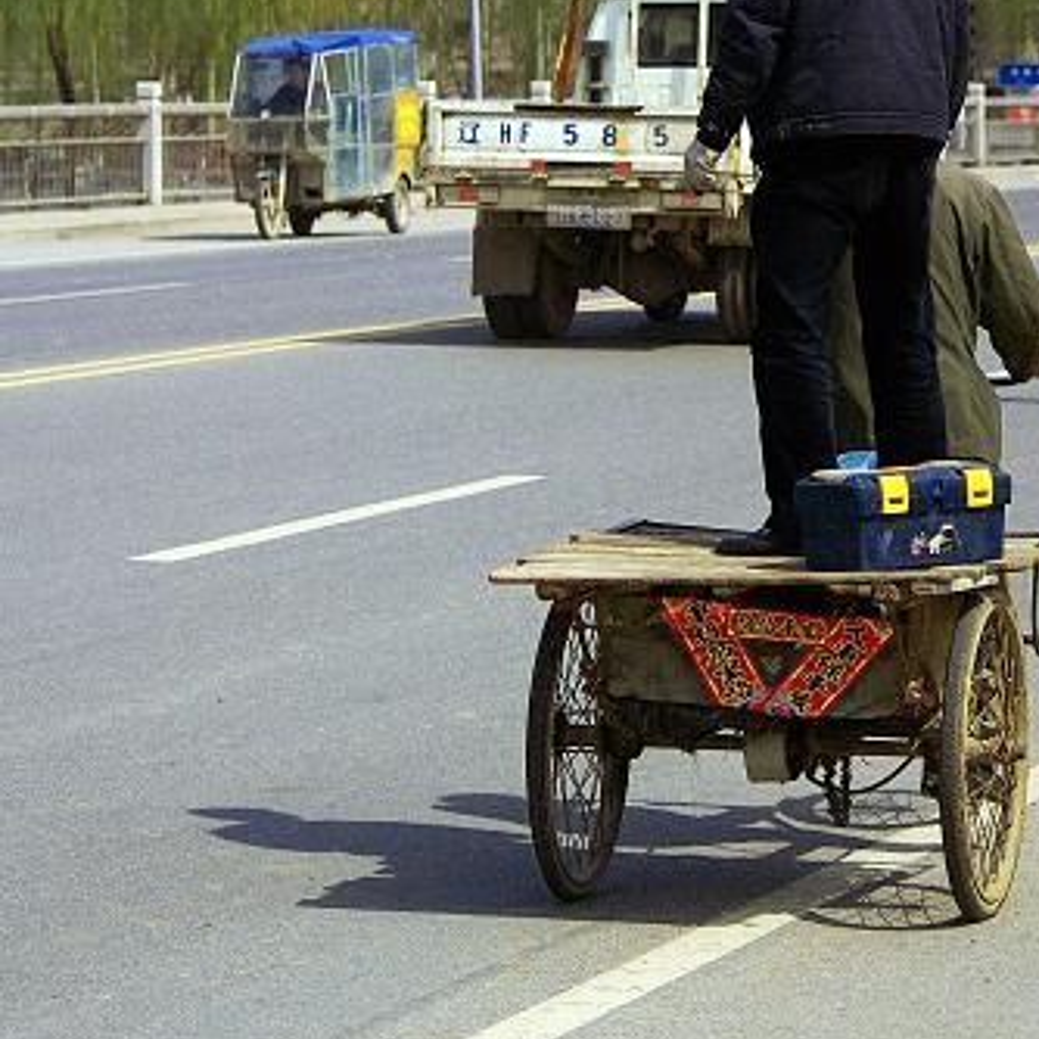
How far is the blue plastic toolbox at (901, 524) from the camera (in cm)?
742.2
